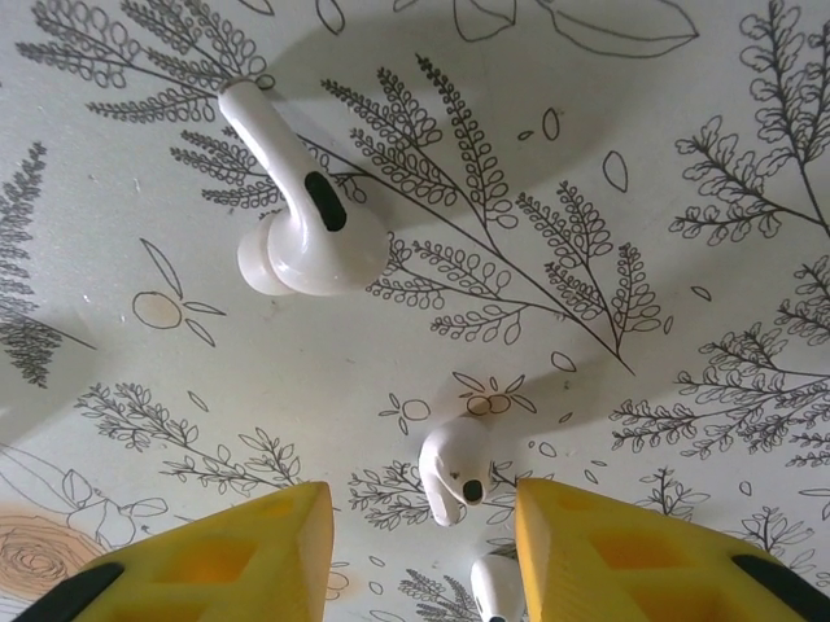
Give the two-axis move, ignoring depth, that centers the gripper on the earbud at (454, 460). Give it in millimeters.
right 6; up 4
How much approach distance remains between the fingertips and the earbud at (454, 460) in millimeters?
7
